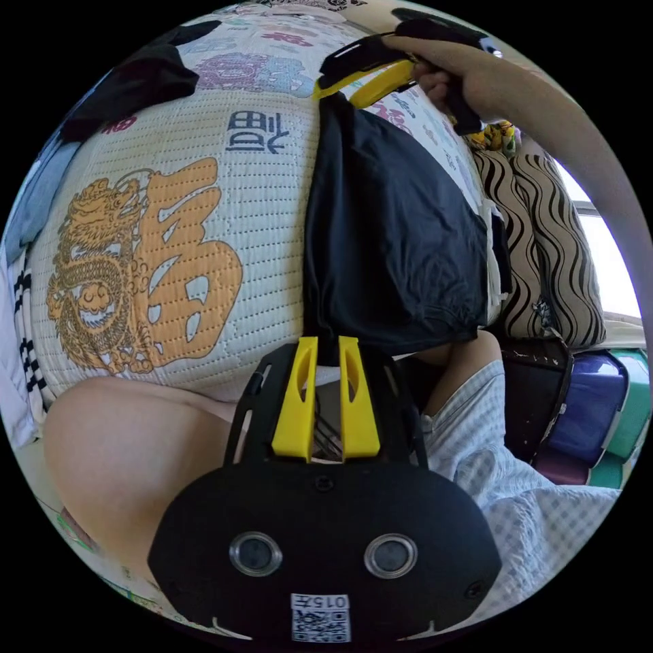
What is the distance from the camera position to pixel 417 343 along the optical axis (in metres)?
0.28

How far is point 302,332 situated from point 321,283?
4.9 centimetres

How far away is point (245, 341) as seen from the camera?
5.92 inches

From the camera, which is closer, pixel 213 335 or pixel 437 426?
pixel 213 335

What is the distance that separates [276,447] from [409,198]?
0.30 m

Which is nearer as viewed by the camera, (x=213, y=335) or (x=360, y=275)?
(x=213, y=335)

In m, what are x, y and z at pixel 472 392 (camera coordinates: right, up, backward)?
(0.343, -0.141, -0.369)

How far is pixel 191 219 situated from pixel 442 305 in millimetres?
354

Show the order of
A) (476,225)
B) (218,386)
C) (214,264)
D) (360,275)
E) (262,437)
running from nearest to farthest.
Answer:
(262,437)
(214,264)
(218,386)
(360,275)
(476,225)

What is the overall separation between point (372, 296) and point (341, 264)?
0.166 ft

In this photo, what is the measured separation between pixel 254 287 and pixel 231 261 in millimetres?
28

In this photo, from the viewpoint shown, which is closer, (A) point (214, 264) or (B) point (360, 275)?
(A) point (214, 264)

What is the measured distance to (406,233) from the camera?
0.688 ft

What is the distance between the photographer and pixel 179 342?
122 millimetres

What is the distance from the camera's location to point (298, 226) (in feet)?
0.52

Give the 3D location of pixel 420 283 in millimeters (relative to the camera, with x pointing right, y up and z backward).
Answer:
(126, 69, -242)

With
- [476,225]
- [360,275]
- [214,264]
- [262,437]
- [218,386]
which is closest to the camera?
[262,437]

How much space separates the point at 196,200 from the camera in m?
0.11

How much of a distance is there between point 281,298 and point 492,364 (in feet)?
1.72

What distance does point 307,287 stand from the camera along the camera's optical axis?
168 millimetres

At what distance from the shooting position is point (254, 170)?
0.13 m

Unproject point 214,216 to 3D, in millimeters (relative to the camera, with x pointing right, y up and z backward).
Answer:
(-93, 94, -120)

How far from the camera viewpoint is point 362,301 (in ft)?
0.65
